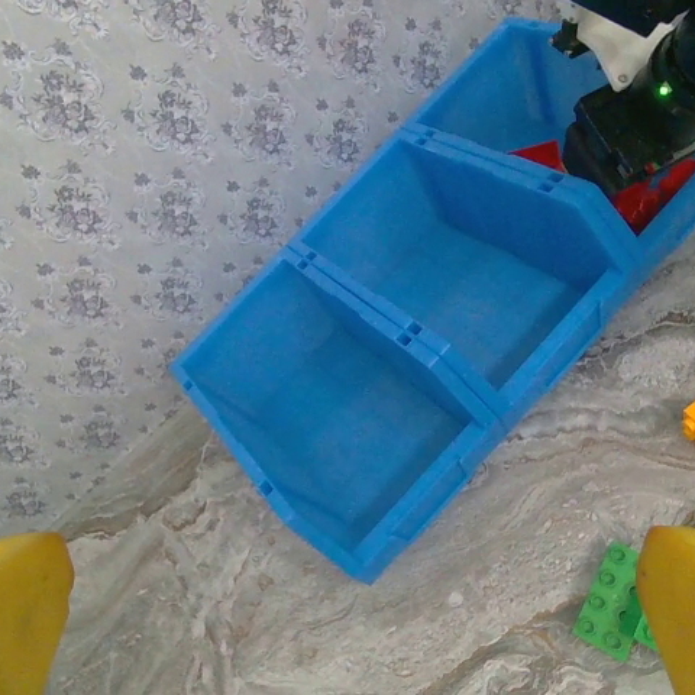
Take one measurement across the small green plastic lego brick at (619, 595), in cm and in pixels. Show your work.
True size: about 6.2 cm
Opposite edges: (598, 648), (636, 554)
Size in the image = sqrt((636 - 598)^2 + (648 - 554)^2) = 101 px
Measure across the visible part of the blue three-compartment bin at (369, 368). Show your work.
True size: about 24.8 cm
Opposite edges: (345, 186), (556, 380)
Size in the image = sqrt((556 - 345)^2 + (380 - 186)^2) = 287 px
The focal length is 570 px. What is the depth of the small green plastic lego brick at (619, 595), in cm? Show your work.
Distance from the camera = focal length * true size / size in the image = 570 * 6.2 / 101 = 35.0 cm
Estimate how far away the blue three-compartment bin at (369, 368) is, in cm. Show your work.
Distance from the camera = focal length * true size / size in the image = 570 * 24.8 / 287 = 49.3 cm
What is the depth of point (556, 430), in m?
0.436
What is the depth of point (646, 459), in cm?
39.7
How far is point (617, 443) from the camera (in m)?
0.411
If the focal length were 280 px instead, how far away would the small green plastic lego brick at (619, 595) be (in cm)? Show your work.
Distance from the camera = focal length * true size / size in the image = 280 * 6.2 / 101 = 17.2 cm
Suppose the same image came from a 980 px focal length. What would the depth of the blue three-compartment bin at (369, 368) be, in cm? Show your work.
Distance from the camera = focal length * true size / size in the image = 980 * 24.8 / 287 = 84.7 cm
